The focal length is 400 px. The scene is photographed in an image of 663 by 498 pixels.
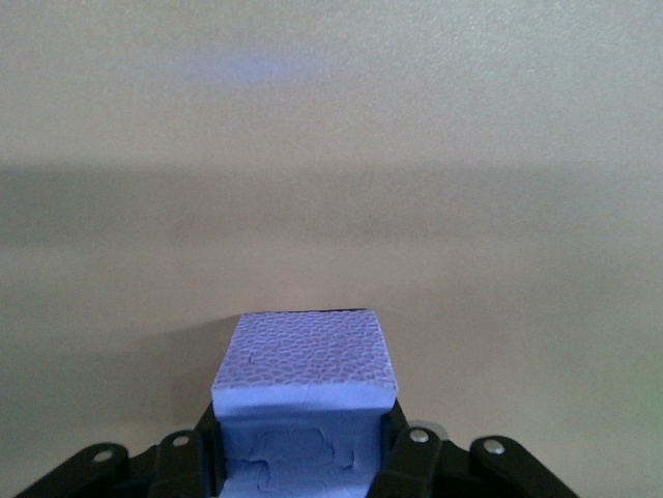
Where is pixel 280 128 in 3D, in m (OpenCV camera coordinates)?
(-0.020, -0.047, 0.152)

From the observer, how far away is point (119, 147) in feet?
0.484

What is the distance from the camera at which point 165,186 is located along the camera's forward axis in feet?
0.507

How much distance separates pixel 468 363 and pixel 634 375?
10.2 cm

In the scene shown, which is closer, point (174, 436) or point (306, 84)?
point (174, 436)

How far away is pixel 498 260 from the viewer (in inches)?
7.27

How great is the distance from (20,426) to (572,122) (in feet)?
0.917

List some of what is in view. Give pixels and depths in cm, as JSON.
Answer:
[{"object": "purple-blue block", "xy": [306, 389], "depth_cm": 12.1}]

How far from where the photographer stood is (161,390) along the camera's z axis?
0.186 meters

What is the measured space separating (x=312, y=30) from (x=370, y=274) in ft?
0.325

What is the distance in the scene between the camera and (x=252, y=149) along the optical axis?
15.4cm

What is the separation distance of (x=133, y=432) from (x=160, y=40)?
0.174 metres

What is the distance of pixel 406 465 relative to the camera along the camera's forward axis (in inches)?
3.85

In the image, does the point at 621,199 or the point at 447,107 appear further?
the point at 621,199

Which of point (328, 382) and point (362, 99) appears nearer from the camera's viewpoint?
point (328, 382)

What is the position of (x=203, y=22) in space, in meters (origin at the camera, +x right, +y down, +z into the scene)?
(-0.045, -0.079, 0.137)

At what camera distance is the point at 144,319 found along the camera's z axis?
0.173 metres

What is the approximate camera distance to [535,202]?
0.177m
